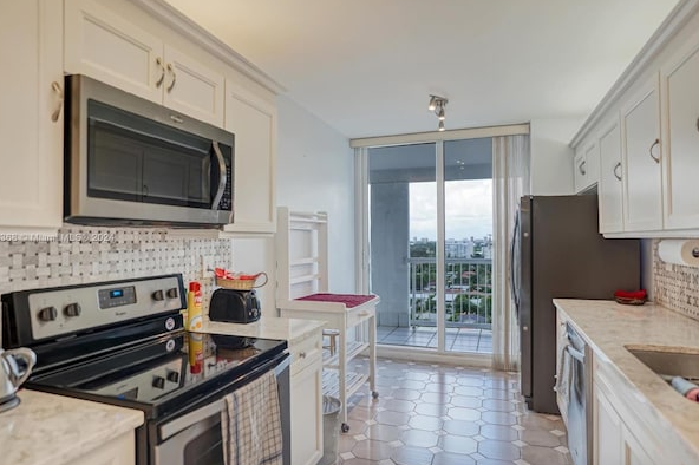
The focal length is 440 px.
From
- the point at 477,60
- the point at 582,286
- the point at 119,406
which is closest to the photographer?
the point at 119,406

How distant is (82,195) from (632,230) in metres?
2.45

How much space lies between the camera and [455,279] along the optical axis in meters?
4.67

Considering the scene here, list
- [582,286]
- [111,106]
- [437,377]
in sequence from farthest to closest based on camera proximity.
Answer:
1. [437,377]
2. [582,286]
3. [111,106]

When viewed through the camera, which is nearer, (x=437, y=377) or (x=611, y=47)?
(x=611, y=47)

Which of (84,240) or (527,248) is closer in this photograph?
(84,240)

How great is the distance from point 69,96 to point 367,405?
9.57ft

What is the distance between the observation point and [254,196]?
7.32ft

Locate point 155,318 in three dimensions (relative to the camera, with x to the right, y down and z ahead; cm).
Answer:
(-84, 37, 189)

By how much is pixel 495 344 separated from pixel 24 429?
4072mm

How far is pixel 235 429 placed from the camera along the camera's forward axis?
1.44 m

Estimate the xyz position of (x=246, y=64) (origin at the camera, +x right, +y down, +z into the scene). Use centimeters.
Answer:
(-49, -80, 210)

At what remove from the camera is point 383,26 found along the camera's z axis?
7.39 feet

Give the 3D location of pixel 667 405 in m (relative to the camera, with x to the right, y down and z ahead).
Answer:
(0.83, 0.45, 1.16)

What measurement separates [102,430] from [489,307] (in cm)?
408

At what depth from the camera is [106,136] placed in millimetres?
1381

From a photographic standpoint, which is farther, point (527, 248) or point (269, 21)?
point (527, 248)

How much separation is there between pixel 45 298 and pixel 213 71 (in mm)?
1120

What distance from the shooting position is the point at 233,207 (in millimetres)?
1985

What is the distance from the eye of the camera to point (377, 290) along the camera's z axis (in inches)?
193

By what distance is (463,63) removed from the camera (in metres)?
2.74

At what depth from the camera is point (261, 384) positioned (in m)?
1.62

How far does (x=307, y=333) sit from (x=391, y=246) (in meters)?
2.85
